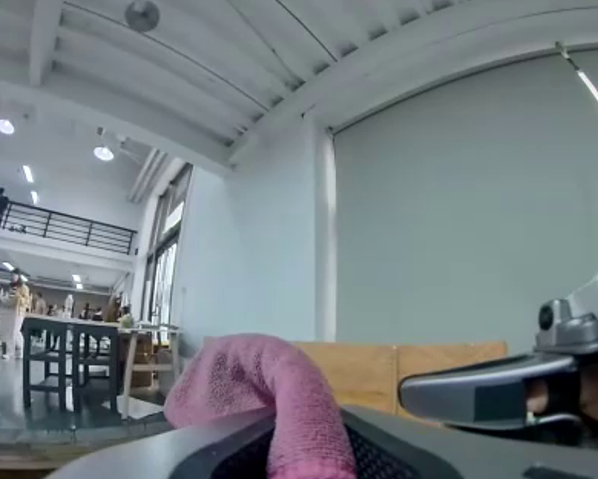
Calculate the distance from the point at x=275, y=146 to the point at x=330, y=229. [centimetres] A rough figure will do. Roughly 97 cm in a straight line.
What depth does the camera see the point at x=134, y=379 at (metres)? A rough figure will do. It's 2.11 m away.
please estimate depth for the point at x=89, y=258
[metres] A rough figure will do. Roughly 3.70 m from the viewpoint.
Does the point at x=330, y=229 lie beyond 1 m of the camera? Yes.
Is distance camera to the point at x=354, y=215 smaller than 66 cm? No.
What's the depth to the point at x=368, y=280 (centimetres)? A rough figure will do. Depth: 124 cm.
